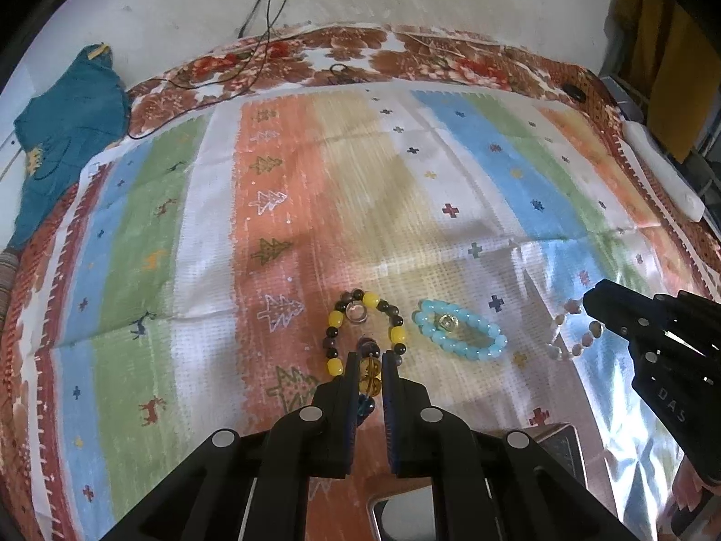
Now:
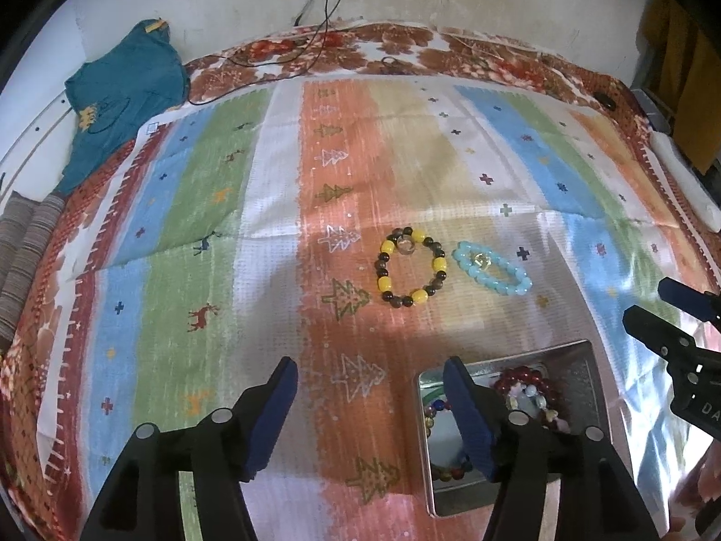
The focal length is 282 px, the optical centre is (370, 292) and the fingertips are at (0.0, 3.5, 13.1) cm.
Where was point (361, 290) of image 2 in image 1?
[309, 376]
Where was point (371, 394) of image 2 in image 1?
[332, 490]
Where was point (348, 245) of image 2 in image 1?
[290, 320]
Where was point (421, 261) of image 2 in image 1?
[376, 332]
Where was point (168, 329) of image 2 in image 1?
[123, 422]
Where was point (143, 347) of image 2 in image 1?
[105, 439]
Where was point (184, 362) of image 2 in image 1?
[145, 457]
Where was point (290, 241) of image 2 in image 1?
[227, 319]
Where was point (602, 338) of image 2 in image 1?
[586, 388]
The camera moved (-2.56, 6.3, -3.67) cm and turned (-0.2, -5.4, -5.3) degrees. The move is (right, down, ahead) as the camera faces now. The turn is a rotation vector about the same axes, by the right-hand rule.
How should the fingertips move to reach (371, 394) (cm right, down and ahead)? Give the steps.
Match in image 1: (332, 490)
Lens distortion: too large to triangulate
Estimated depth ≈ 20.5 cm
Right of the camera ≈ 0.1 cm
Down from the camera ≈ 7.7 cm
Offset = (right, down, depth) − fingertips = (0.1, 7.7, 20.5) − (0.0, 3.5, 13.1) = (0.1, 4.2, 7.4) cm
Is that point where the fingertips would close? no
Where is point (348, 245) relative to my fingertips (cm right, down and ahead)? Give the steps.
Match in image 1: (290, 320)
Lens distortion: small
Corrected for the turn = (290, 320) rotated by (0.2, 5.4, 5.3) degrees = (316, 312)
Disparity in y = 312 − 245 = 67 px
Pixels from centre = 312 − 292 = 20 px
Depth = (focal length × move down − pixels from centre × move ahead) ÷ disparity = (282 × 6.3 − 20 × (-3.67)) ÷ 67 = (1776.6 − (-73.4)) ÷ 67 = 1850 ÷ 67 = 27.6 cm
Right of the camera = (x − centre x) × depth ÷ focal length = (348 − 370) × 27.6 ÷ 282 = -2.2 cm
Down from the camera = (y − centre y) × depth ÷ focal length = (245 − 292) × 27.6 ÷ 282 = -4.6 cm
Offset = (right, down, depth) − fingertips = (-2.2, -4.6, 27.6) − (0.0, 3.5, 13.1) = (-2.2, -8.1, 14.5) cm
Is that point where the fingertips would close? no
